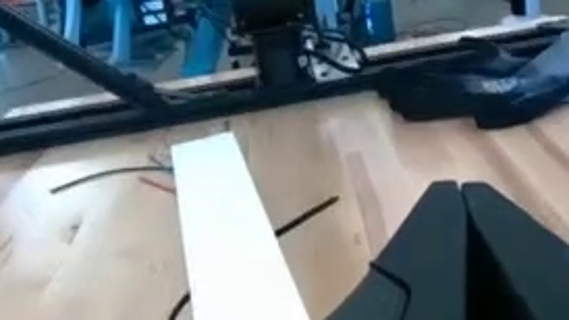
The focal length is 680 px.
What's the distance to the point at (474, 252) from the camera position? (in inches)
Close to 3.2 in.

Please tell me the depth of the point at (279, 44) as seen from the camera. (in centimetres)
I'd say 75.2 cm.

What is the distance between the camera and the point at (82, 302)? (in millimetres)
About 482 mm from the camera.

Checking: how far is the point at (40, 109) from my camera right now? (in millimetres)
It's about 883 mm away.

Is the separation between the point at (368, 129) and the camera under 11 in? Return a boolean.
false

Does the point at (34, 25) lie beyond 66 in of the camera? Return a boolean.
false

